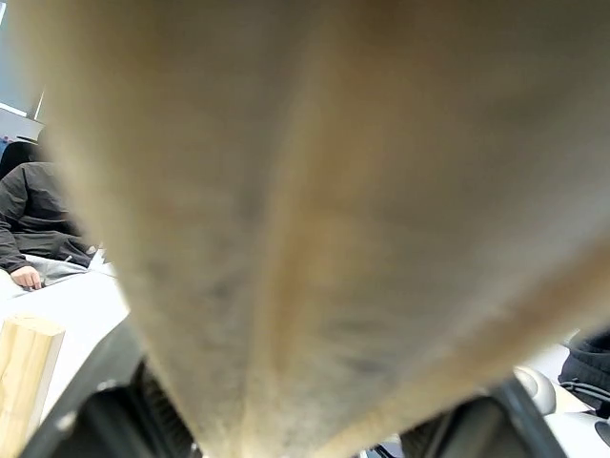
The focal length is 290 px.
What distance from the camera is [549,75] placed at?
55 millimetres

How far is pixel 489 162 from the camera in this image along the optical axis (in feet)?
0.173

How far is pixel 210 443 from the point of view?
6.4cm

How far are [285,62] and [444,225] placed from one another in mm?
37

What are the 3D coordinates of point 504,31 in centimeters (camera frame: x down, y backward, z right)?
(-3.9, -5.2, 3.6)

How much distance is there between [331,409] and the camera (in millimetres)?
57

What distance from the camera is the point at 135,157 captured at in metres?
0.049

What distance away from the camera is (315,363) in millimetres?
51

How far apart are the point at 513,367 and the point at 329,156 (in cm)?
5.1

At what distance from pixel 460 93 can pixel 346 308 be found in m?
0.044

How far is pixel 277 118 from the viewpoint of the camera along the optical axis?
46 millimetres

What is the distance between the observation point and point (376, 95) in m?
0.048

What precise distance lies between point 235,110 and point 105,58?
1.24 inches

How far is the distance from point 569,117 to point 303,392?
7.3cm

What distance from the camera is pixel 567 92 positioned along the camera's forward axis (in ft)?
0.180

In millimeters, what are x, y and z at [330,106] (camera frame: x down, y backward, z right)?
(-22, -47, 4)

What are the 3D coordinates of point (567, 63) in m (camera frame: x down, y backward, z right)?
(-0.034, -0.054, 0.050)
